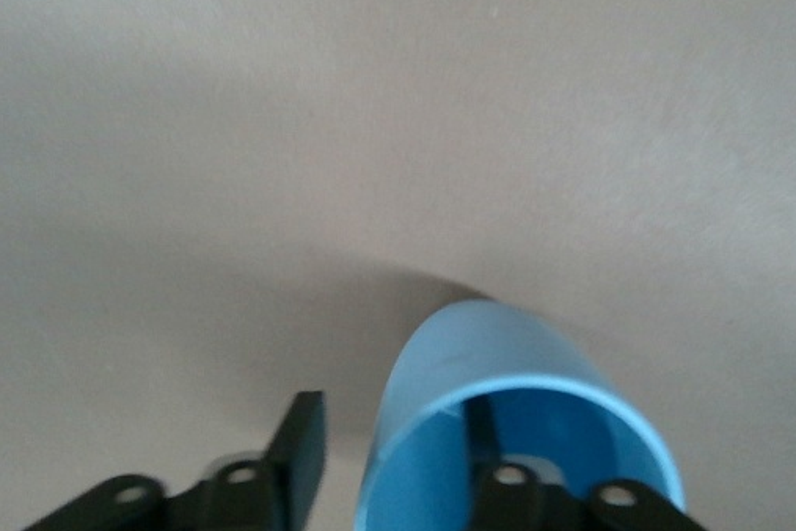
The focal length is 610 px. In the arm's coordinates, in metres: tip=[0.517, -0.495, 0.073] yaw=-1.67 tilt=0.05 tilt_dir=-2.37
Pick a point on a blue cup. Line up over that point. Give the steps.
Blue cup: pixel (561, 418)
Spot straight below the gripper: (390, 452)
Gap right in the picture ≈ 0.052 m
Gap up in the picture ≈ -0.002 m
Picture right, in the arm's axes = (cos(yaw), sin(yaw)) = (cos(-1.67), sin(-1.67)) = (-0.099, -0.995)
Picture up, in the arm's axes = (-sin(yaw), cos(yaw)) = (0.995, -0.099)
Move = gap right × picture right + gap up × picture up = 0.052 × (-0.099, -0.995) + (-0.002) × (0.995, -0.099) = (-0.007, -0.052) m
Target = tip + move = (0.517, -0.495) + (-0.007, -0.052) = (0.510, -0.547) m
Distance to move = √((-0.007)² + (-0.052)²) = 0.052 m
Lined up before the move (within 0.02 m)? 0.052 ≥ 0.02, so no
